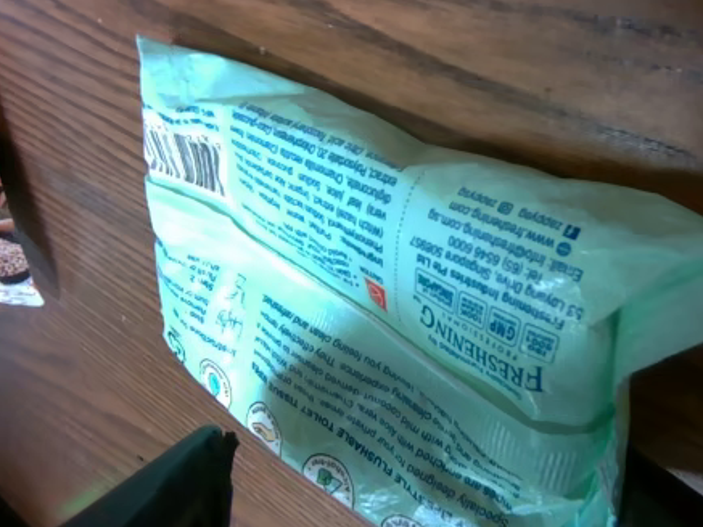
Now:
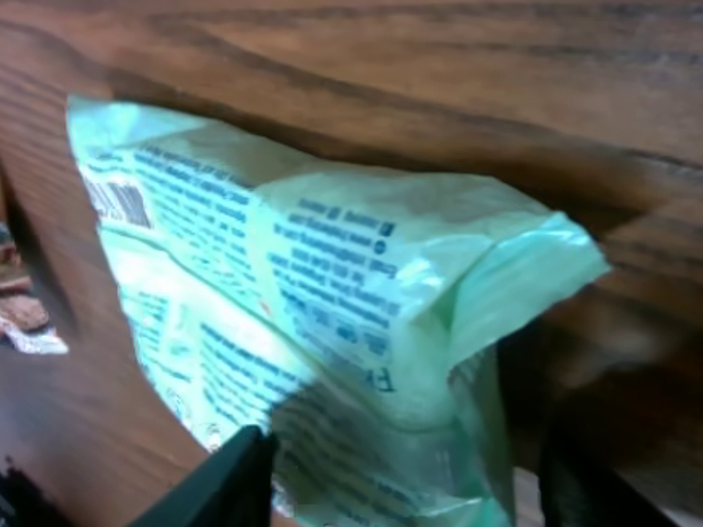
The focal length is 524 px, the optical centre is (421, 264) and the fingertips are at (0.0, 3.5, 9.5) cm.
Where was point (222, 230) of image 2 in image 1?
[352, 207]
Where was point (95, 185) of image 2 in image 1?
[159, 135]
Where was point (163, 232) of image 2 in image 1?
[241, 196]
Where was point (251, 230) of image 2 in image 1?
[396, 212]
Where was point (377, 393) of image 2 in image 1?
[519, 391]
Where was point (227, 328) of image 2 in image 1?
[300, 305]
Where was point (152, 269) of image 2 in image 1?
[208, 232]
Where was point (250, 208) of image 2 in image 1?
[397, 189]
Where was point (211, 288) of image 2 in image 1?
[285, 261]
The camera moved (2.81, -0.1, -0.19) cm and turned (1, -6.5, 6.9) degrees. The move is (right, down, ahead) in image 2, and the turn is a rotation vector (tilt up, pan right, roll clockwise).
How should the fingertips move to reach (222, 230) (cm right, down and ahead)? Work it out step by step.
Same point in image 1: (352, 207)
Lens distortion: small
With the camera's turn undone = (352, 207) rotated by (-1, 6.5, -6.9) degrees = (406, 222)
Disparity in x = 406 − 222 = 184 px
Pixels from centre = 406 − 421 = -15 px
Depth = (focal length × move right − pixels from centre × move ahead) / disparity = (524 × 2.81 − (-15) × (-0.19)) / 184 = (1472.44 − 2.85) / 184 = 1469.59 / 184 = 8.0 cm
Right of the camera = (x − centre x) × depth / focal length = (222 − 421) × 8.0 / 524 = -3.0 cm
Down from the camera = (y − centre y) × depth / focal length = (230 − 264) × 8.0 / 524 = -0.5 cm
From the fingertips = (right, down, depth) − fingertips = (-3.0, -0.5, 8.0) − (0.0, 3.5, 9.5) = (-3.0, -4.0, -1.5) cm
Between the fingers? no
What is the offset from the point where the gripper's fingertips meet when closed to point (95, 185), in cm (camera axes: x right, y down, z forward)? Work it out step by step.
Same point in image 1: (159, 135)
Lens distortion: small
With the camera's turn undone = (159, 135) rotated by (-1, 6.5, -6.9) degrees = (218, 178)
Disparity in x = 218 − 95 = 123 px
Pixels from centre = 218 − 421 = -203 px
Depth = (focal length × move right − pixels from centre × move ahead) / disparity = (524 × 2.81 − (-203) × (-0.19)) / 123 = (1472.44 − 38.57) / 123 = 1433.87 / 123 = 11.7 cm
Right of the camera = (x − centre x) × depth / focal length = (95 − 421) × 11.7 / 524 = -7.3 cm
Down from the camera = (y − centre y) × depth / focal length = (185 − 264) × 11.7 / 524 = -1.8 cm
From the fingertips = (right, down, depth) − fingertips = (-7.3, -1.8, 11.7) − (0.0, 3.5, 9.5) = (-7.3, -5.3, 2.2) cm
Between the fingers? no
